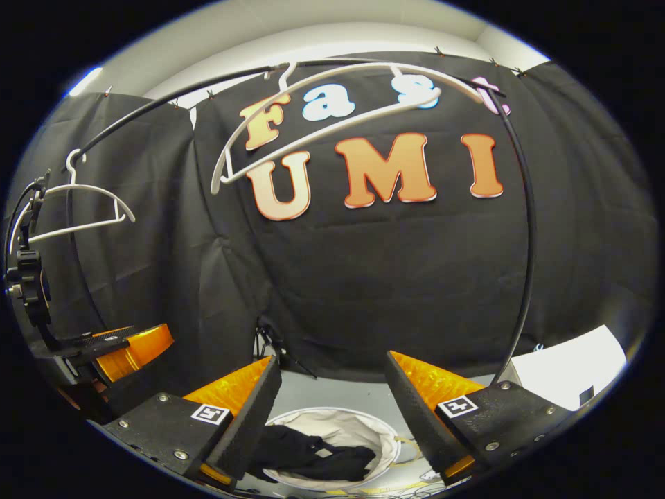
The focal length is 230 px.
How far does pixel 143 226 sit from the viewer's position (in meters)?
0.69

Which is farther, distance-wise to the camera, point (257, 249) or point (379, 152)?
point (257, 249)

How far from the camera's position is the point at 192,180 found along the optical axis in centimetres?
97.5

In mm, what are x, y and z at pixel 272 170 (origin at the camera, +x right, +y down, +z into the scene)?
(-283, -433, 971)

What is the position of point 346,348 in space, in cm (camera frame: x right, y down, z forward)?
(6.9, 53.5, 96.3)

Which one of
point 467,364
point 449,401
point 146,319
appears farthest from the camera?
point 467,364

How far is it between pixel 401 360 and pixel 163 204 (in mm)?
1128

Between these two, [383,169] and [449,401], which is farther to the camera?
[383,169]

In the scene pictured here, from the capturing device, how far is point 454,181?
2.449 feet

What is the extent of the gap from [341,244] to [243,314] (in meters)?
0.63

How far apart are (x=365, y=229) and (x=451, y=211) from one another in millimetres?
358

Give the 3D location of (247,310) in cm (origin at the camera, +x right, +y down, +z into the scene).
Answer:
(-42.4, 34.8, 101.1)

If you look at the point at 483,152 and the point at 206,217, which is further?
the point at 206,217

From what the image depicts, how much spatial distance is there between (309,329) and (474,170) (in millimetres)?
1096

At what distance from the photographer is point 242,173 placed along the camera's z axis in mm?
286

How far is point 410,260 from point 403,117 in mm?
706

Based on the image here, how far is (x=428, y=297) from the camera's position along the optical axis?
0.82m

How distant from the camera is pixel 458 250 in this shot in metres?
0.77

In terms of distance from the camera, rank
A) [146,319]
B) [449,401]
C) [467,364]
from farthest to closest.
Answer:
[467,364] → [146,319] → [449,401]

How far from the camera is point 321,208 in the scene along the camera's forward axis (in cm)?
91.5

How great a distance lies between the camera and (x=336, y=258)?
2.995 feet

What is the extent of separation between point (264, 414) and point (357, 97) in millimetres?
1180

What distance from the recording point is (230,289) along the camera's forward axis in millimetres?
986
